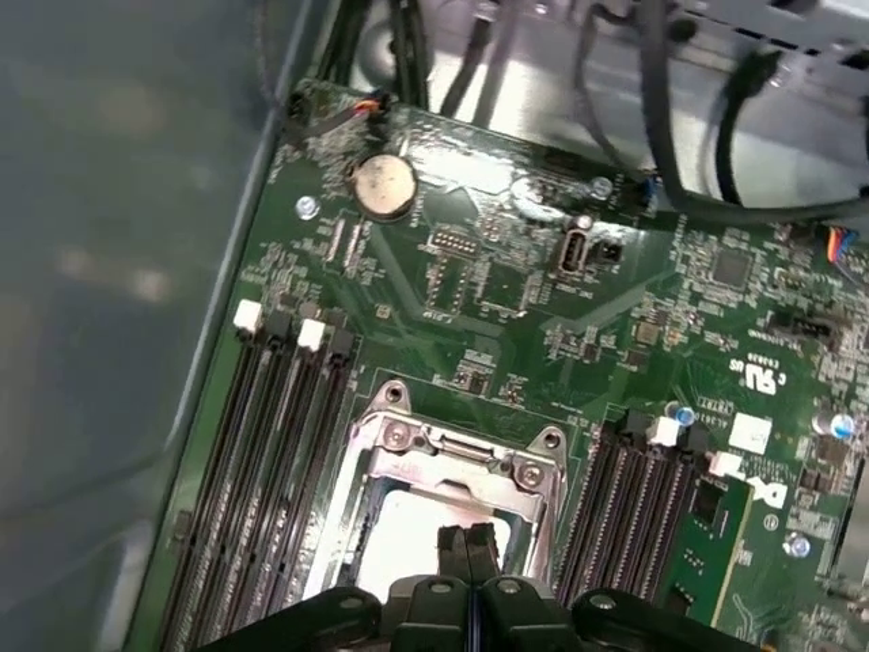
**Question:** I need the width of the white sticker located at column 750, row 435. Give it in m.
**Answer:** Around 0.013m

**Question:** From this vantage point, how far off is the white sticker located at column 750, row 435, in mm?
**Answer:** Around 185mm

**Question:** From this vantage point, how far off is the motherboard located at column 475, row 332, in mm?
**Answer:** Around 184mm

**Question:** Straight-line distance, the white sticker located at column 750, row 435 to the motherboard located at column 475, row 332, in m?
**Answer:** Around 0.102m

